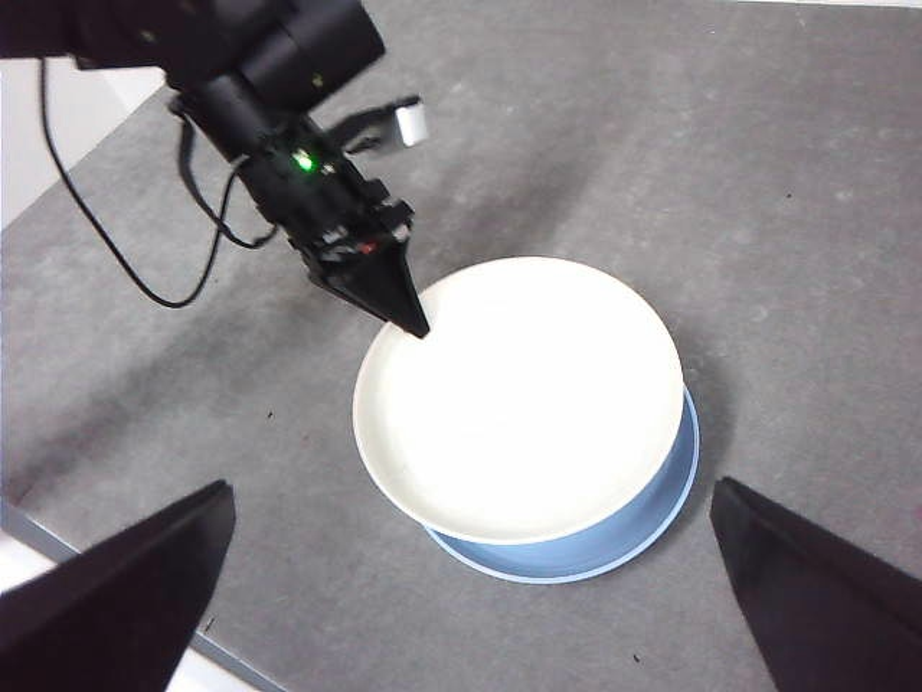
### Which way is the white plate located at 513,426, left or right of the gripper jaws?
right

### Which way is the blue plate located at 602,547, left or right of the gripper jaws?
right

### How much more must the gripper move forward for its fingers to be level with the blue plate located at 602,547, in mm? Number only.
220

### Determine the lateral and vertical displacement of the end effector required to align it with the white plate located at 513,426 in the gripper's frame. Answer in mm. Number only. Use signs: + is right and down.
[25, 119]

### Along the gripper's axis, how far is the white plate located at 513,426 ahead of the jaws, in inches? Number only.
9.8

